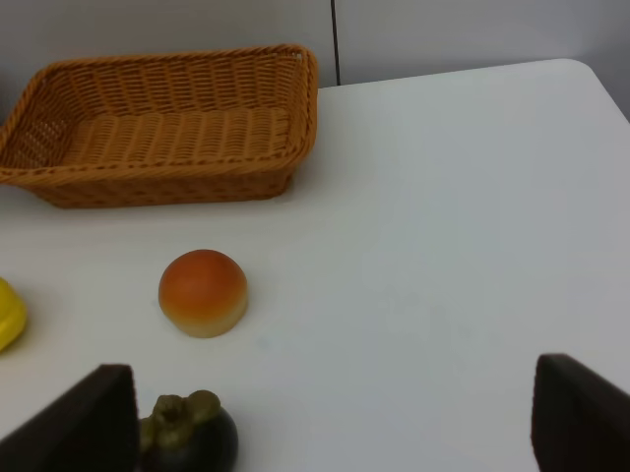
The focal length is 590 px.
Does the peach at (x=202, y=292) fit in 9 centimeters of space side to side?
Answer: Yes.
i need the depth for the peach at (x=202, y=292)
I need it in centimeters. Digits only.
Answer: 42.8
